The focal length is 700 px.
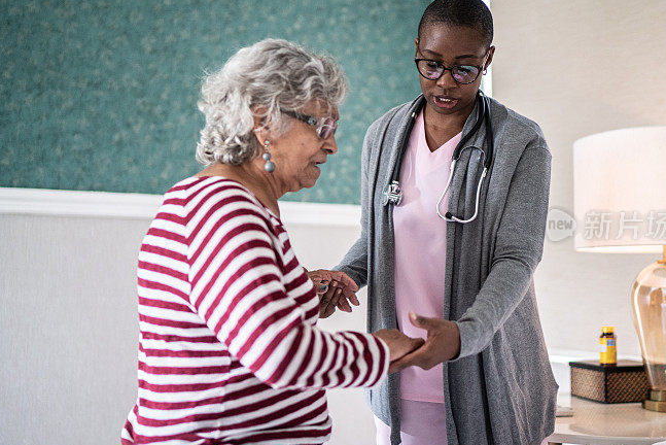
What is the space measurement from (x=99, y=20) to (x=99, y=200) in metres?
0.65

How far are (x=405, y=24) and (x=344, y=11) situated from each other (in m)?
0.30

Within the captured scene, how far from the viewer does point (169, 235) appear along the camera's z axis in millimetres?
1008

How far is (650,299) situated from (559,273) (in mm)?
695

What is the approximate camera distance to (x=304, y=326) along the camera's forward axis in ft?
3.20

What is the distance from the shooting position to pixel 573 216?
2670 mm

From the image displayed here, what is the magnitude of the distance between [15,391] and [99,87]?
109cm

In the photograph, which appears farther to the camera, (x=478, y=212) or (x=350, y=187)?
(x=350, y=187)

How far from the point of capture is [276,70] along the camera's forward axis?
1.16 meters

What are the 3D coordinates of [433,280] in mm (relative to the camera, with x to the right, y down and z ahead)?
(217, 125, 1490)

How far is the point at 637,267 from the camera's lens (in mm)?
2413

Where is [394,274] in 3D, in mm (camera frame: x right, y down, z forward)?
(135, 114, 1519)

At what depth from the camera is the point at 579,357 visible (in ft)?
8.56

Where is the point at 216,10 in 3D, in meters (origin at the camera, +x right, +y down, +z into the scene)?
(-0.45, -0.83, 2.74)

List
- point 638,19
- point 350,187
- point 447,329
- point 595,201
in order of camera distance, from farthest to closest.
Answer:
point 350,187 > point 638,19 > point 595,201 > point 447,329

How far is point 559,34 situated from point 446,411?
1.85 metres

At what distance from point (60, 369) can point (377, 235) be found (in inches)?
56.5

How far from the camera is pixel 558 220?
2.71 metres

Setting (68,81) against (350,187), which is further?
(350,187)

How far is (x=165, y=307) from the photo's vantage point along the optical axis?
100cm

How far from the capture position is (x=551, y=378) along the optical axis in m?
1.48

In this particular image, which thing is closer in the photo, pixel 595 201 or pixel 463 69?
pixel 463 69

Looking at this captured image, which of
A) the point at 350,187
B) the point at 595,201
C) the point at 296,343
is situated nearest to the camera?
the point at 296,343
